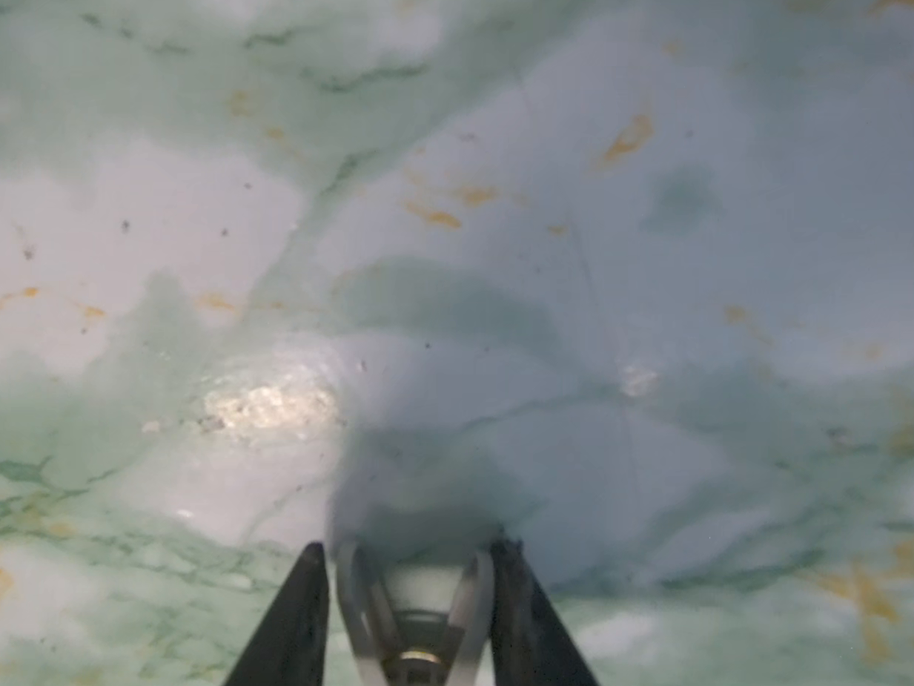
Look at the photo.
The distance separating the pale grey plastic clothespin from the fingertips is 16 millimeters.
